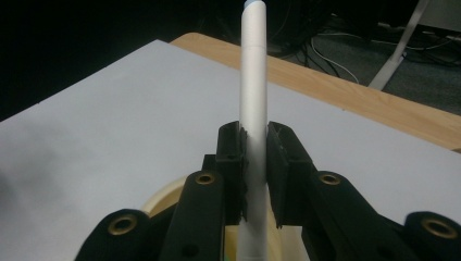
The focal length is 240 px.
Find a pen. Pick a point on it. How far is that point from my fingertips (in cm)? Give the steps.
Where the fingertips would meet: at (248, 144), depth ≈ 11.2 cm
Pen: at (253, 98), depth ≈ 9.3 cm
Ahead = object depth - fingertip depth = 9.3 - 11.2 = -1.9 cm
Right of the fingertips ≈ 0.0 cm
Down from the fingertips ≈ -1.9 cm
Distance = √(ahead² + right² + down²) = √((-1.9)² + 0.0² + (-1.9)²) = 2.7 cm
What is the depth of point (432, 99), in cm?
121.2
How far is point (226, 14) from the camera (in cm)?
142.6
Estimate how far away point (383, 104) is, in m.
0.352
